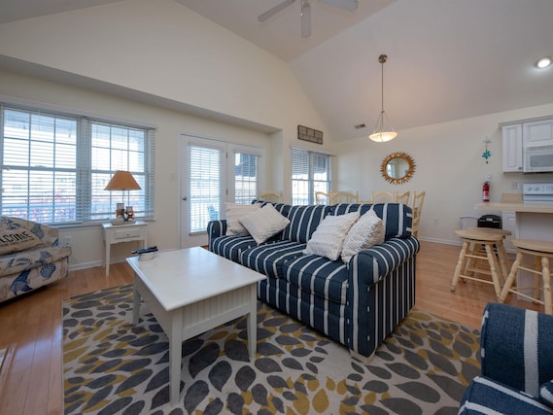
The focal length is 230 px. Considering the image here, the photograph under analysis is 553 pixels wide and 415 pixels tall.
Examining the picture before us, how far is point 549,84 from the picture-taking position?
11.7 ft

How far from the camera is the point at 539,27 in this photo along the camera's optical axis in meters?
3.03

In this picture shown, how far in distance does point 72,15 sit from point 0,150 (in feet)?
5.54

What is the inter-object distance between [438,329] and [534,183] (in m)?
3.79

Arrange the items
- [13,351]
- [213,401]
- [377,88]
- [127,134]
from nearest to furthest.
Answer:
[213,401] < [13,351] < [127,134] < [377,88]

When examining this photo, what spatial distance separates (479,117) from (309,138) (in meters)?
3.15

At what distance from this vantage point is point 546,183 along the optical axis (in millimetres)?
3637

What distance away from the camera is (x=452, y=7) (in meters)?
3.09

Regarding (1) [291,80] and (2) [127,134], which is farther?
(1) [291,80]

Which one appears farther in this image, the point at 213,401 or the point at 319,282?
the point at 319,282

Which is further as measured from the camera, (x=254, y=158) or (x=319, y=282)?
(x=254, y=158)

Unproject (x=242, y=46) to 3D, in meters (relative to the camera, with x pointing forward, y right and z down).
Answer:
(3.89, -0.59, -2.75)

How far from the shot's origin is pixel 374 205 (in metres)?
2.06

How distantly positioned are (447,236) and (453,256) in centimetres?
115

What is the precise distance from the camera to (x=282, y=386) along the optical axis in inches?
47.7

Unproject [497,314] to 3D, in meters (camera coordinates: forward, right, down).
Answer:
(0.80, 0.75, 0.36)

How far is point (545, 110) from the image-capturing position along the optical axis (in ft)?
12.4

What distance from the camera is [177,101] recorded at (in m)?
3.33

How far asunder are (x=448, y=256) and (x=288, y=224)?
2.92m

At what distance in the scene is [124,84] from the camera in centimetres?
286

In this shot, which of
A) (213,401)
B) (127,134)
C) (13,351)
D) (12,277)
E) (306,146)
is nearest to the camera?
(213,401)

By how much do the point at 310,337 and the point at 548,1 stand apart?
15.1 feet

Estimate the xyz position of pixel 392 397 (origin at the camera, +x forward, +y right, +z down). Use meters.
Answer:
(1.17, 0.58, 0.95)
